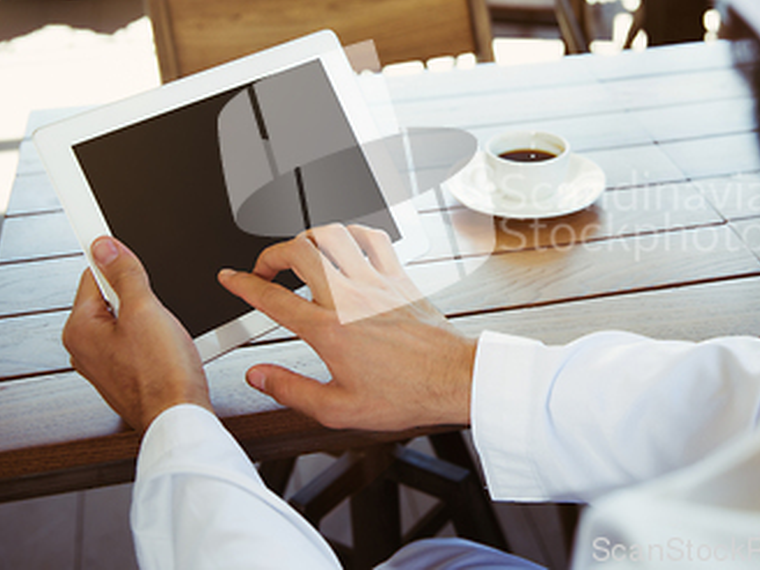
What is the length of the white saucer at (520, 209) at its widest or tallest, whichever is longer? Report lengths in inches. A rough figure will do.
Answer:
5 inches
Which is the far one, the shirt cuff at (510, 413) or the white saucer at (520, 209)?
Answer:
The white saucer
How wide must the gripper open to fit around the tablet at (225, 177)? Report lengths in inches. A rough figure will do.
Answer:
10 inches
Can you estimate how wide the white coffee cup at (527, 172) actually is? Report lengths in inches. A rough figure will do.
Answer:
3 inches
